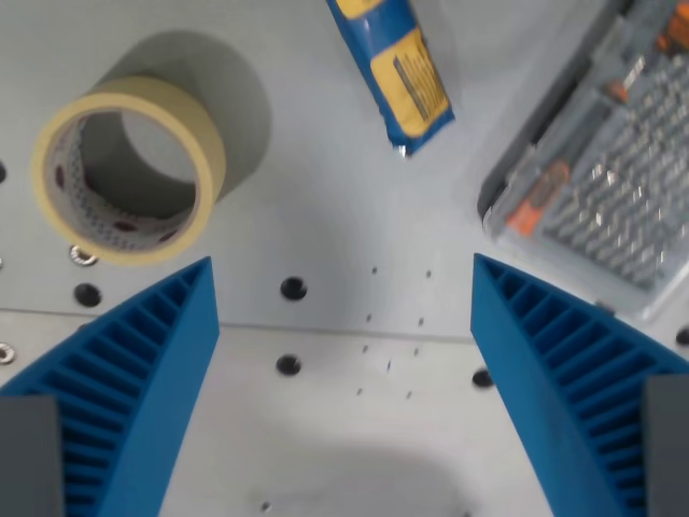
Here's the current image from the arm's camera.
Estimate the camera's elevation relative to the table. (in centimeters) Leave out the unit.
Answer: 38.7
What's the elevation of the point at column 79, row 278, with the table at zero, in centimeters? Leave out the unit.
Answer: 0.0
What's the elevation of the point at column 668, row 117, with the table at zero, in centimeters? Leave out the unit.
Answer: 1.8
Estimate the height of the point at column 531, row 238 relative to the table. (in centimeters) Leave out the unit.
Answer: 1.8
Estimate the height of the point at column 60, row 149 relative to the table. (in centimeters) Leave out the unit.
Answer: 3.5
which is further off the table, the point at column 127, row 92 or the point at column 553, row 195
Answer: point at column 127, row 92
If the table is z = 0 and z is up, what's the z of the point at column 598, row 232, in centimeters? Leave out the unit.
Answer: 1.9
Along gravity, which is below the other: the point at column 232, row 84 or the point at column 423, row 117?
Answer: point at column 232, row 84
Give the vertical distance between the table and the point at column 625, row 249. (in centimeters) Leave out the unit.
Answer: 1.9
